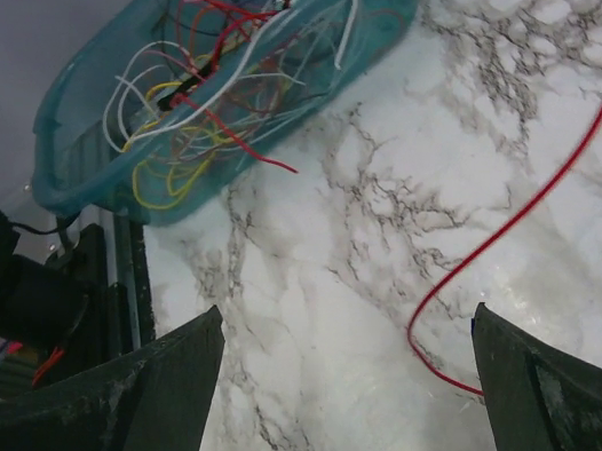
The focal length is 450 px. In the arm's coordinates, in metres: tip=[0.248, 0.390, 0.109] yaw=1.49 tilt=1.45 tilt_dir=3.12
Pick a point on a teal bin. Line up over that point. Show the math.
Teal bin: pixel (128, 153)
Going straight down, the gripper lands at: (430, 396)
Offset right in the picture ≈ -0.163 m
Offset up in the picture ≈ 0.155 m
Picture right, in the arm's axes = (cos(yaw), sin(yaw)) = (cos(1.49), sin(1.49)) = (0.081, 0.997)
Picture up, in the arm's axes = (-sin(yaw), cos(yaw)) = (-0.997, 0.081)
Move = offset right × picture right + offset up × picture up = -0.163 × (0.081, 0.997) + 0.155 × (-0.997, 0.081) = (-0.168, -0.150) m
Goal = tip + move = (0.248, 0.390) + (-0.168, -0.150) = (0.080, 0.240) m
Distance to move = √((-0.168)² + (-0.150)²) = 0.225 m
Lined up already (within 0.02 m)? 0.225 ≥ 0.02, so no
